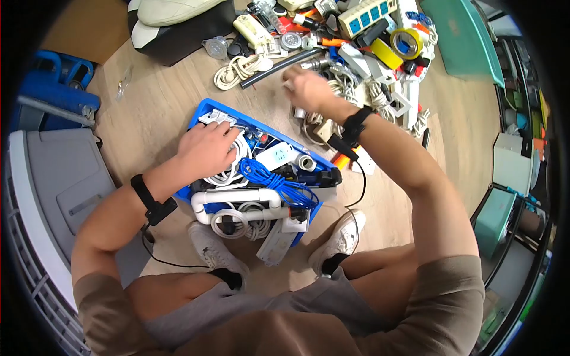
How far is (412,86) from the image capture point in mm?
431

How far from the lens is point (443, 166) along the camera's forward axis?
0.68 m

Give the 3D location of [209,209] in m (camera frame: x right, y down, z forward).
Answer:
(-0.214, 0.086, 0.499)

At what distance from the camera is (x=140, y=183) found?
0.752 ft

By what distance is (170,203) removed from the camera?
0.30 metres

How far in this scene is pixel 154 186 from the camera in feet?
0.79

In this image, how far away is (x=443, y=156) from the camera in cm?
66.9

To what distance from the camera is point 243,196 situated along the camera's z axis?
458mm

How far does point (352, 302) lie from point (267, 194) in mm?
302

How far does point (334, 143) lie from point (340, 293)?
0.990 ft

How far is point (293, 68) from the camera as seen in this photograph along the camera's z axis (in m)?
0.37

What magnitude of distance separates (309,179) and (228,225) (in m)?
0.26

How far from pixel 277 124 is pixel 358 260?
1.407 ft

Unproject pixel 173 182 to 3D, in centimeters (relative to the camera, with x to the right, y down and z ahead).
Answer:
(-18.3, 0.5, 26.6)

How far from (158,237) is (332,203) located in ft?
2.22

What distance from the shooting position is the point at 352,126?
0.985ft

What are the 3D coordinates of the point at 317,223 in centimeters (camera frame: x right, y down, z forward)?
(12.7, 16.2, 65.6)

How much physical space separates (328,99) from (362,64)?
8.81 inches
